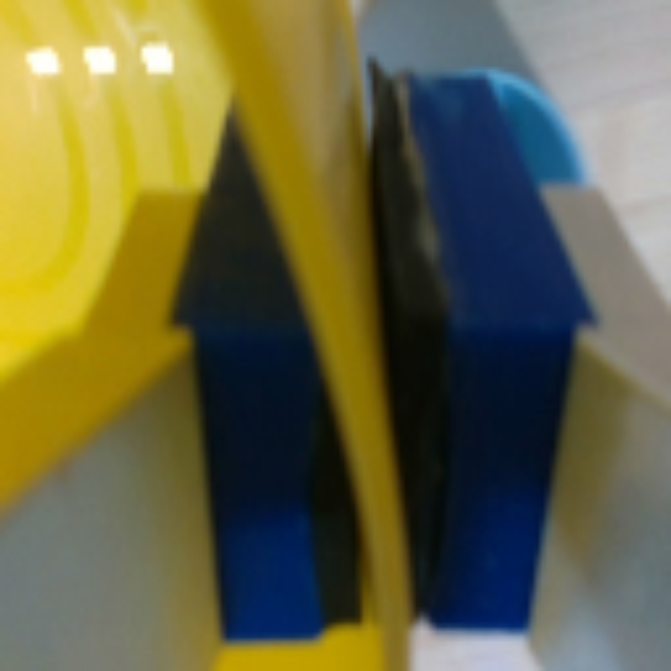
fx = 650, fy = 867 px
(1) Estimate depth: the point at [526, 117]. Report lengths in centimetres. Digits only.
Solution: 21.3
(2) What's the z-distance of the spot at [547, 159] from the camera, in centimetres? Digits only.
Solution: 22.1
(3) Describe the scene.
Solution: A gripper with blue fingers and dark pads is holding the edge of a shiny yellow object. Part of a rounded teal object shows behind the right finger, over a pale surface. The view is quite blurry.
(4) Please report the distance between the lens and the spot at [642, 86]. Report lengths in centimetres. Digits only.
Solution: 29.5
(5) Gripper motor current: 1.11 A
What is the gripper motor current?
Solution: 1.11 A
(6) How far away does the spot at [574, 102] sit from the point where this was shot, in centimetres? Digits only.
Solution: 29.7
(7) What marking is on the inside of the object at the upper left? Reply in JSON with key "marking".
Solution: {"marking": "curved ridges or grooves"}
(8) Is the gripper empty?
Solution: No, the edge of a yellow object is between its fingers.
